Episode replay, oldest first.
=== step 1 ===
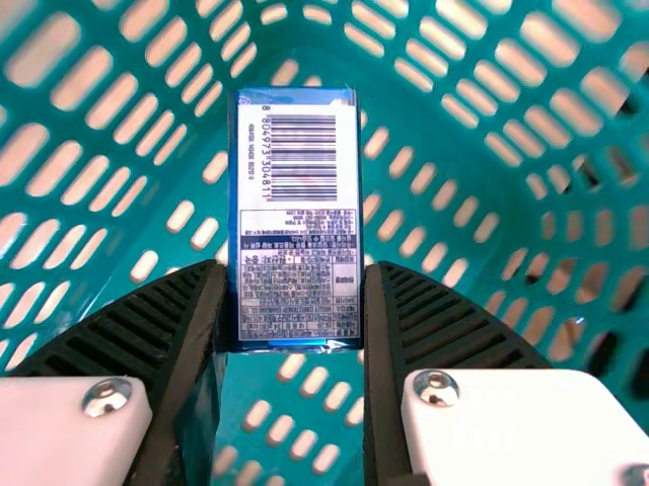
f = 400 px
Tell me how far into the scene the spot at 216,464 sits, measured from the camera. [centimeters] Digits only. 24.4
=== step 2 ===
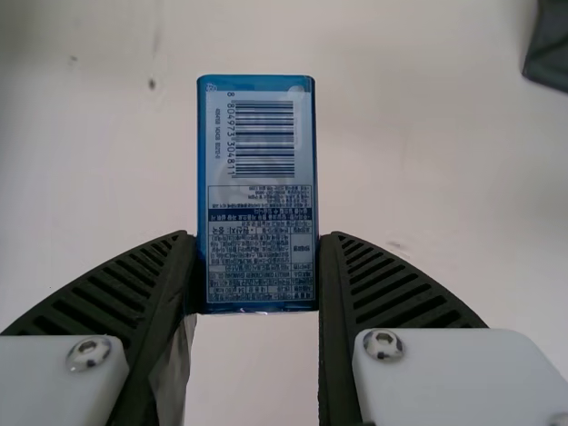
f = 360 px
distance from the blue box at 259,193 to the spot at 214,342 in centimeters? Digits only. 22.0
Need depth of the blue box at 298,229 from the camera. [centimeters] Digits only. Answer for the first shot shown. 11.7
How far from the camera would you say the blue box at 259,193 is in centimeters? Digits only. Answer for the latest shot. 11.7
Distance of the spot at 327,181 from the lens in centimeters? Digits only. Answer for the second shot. 32.0
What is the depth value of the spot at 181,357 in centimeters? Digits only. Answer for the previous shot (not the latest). 8.0
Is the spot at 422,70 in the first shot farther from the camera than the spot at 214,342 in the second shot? No.
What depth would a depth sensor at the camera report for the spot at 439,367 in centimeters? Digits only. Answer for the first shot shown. 8.0
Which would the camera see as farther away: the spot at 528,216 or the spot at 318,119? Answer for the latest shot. spot at 528,216
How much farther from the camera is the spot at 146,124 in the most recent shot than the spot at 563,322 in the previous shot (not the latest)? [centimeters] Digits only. 9.3
